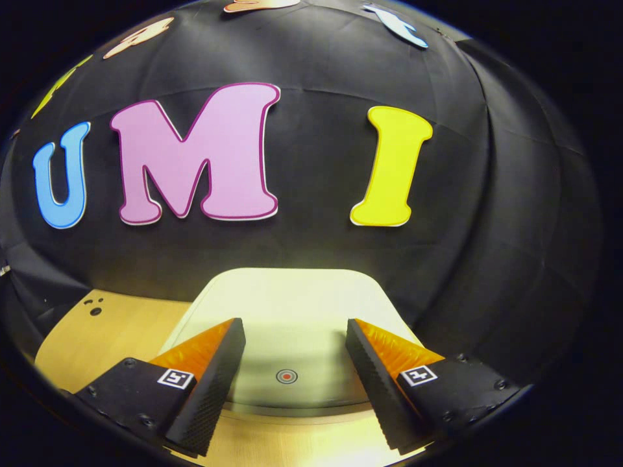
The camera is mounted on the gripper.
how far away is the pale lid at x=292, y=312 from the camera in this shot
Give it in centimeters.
19.1 cm
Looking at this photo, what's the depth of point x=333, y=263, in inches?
19.6 in
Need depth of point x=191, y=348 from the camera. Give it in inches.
3.4 in
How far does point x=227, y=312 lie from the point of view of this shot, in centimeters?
17.9 cm
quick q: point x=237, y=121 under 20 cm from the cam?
No
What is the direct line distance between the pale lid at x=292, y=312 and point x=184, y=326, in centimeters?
10.7 cm
